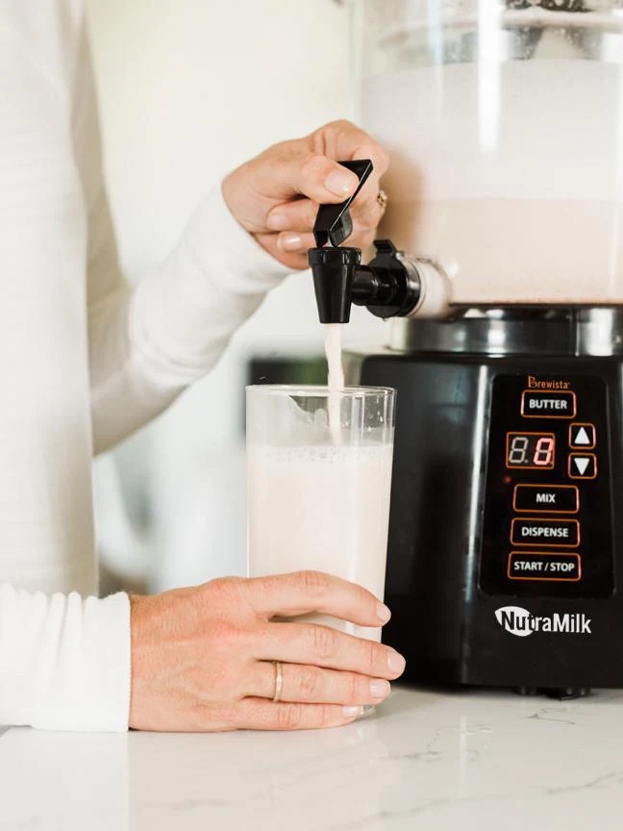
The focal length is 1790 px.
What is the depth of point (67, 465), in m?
1.148
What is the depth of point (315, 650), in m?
0.911
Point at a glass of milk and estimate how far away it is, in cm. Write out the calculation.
Position in the image: (321, 485)
Edges: (311, 387), (335, 627)
Size in the image = √((335 − 311)² + (627 − 387)²) = 241 px
Physical size ≈ 12.4 cm
Distance = focal length × physical size ÷ size in the image = 1790 × 12.4 ÷ 241 = 92.1 cm
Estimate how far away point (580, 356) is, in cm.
99.0
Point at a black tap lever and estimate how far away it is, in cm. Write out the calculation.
Position in the image: (340, 214)
Edges: (321, 247), (365, 159)
Size in the image = √((365 − 321)² + (247 − 159)²) = 98 px
Physical size ≈ 5.2 cm
Distance = focal length × physical size ÷ size in the image = 1790 × 5.2 ÷ 98 = 95.0 cm
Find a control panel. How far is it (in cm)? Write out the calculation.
Position in the image: (547, 489)
Edges: (547, 594), (549, 377)
Size in the image = √((549 − 547)² + (594 − 377)²) = 217 px
Physical size ≈ 11.8 cm
Distance = focal length × physical size ÷ size in the image = 1790 × 11.8 ÷ 217 = 97.3 cm
